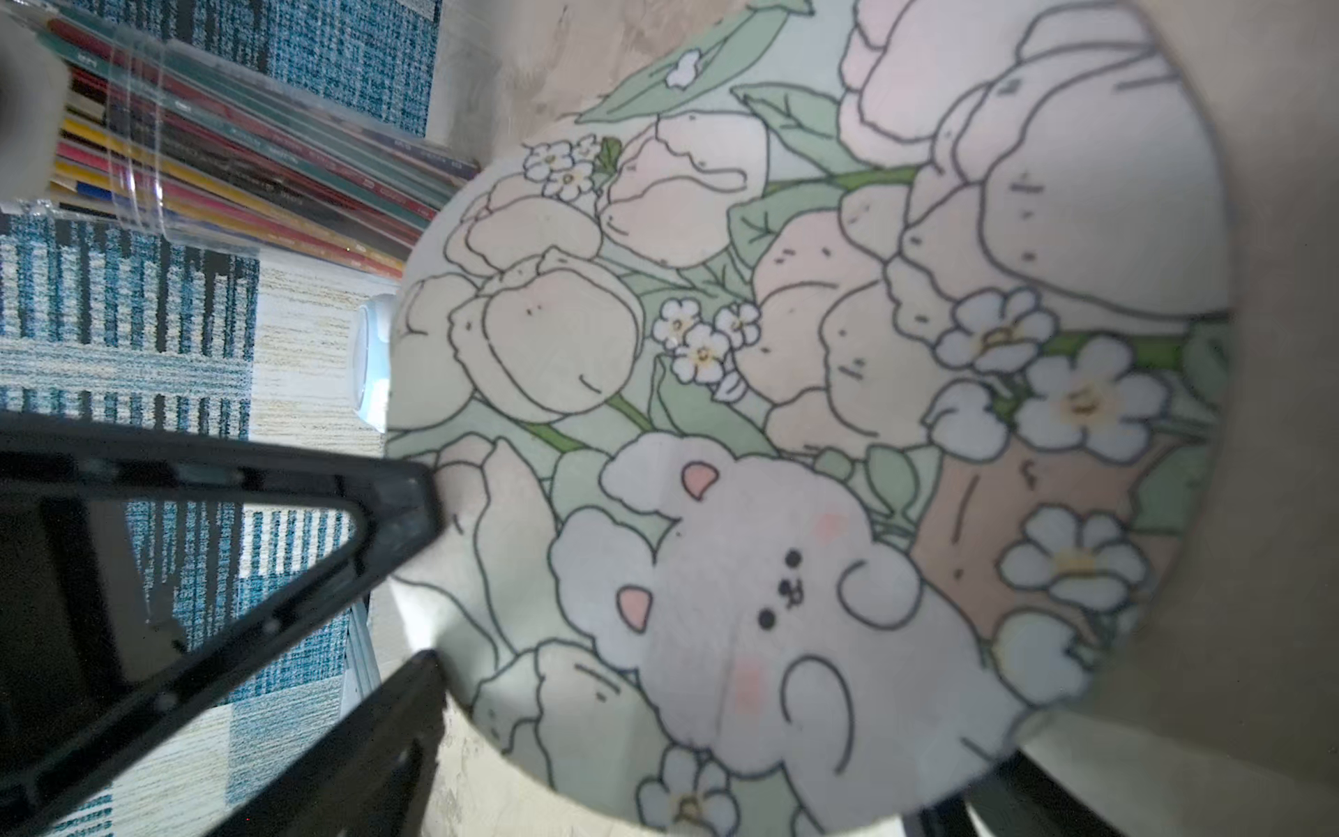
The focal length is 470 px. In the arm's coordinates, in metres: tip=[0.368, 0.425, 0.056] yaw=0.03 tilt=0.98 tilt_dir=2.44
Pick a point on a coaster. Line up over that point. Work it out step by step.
Coaster: pixel (795, 436)
Where the gripper would land: (664, 683)
Gap right in the picture ≈ 0.024 m
Gap up in the picture ≈ 0.046 m
Picture right, in the arm's axes = (cos(yaw), sin(yaw)) = (cos(0.03), sin(0.03)) = (1.000, 0.030)
Picture up, in the arm's axes = (-sin(yaw), cos(yaw)) = (-0.030, 1.000)
Move = gap right * picture right + gap up * picture up = 0.024 * (1.000, 0.030) + 0.046 * (-0.030, 1.000) = (0.023, 0.047) m
Target = tip + move = (0.368, 0.425) + (0.023, 0.047) = (0.391, 0.472) m
Distance to move = sqrt(0.023^2 + 0.047^2) = 0.052 m
Lined up to begin with (within 0.02 m)? 0.052 >= 0.02, so no
